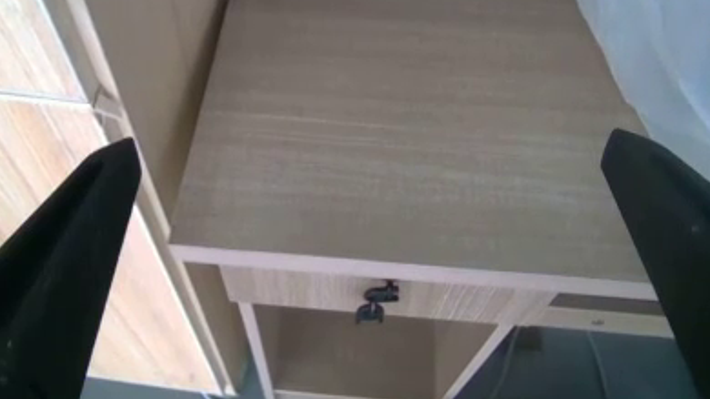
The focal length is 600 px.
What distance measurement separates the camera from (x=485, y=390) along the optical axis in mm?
1055

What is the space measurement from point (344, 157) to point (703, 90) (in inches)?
9.85

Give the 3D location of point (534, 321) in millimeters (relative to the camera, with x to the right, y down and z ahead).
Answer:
(157, 108, 556)

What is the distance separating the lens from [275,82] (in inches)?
20.11

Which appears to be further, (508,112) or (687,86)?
(508,112)

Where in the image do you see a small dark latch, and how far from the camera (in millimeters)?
(370,308), 485 millimeters

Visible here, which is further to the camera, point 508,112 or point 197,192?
point 508,112

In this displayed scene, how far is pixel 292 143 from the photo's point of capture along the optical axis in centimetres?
47.8

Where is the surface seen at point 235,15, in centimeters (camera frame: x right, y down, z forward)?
(-11.3, -17.1, 55.2)

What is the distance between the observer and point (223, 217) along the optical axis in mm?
436

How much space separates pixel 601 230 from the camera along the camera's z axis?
0.459 metres

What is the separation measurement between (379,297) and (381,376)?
51.4cm

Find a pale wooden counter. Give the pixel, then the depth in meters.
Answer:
(405, 79), 0.525 meters

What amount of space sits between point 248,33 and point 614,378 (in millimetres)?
893

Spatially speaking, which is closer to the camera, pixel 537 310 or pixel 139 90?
pixel 139 90

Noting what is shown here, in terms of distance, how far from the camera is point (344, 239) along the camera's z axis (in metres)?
0.435

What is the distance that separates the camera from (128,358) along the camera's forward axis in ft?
2.746

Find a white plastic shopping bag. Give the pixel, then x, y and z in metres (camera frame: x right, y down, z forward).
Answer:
[678,42], at (0.222, -0.109, 0.432)

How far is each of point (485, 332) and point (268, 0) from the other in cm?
41.2

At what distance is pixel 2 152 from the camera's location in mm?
407
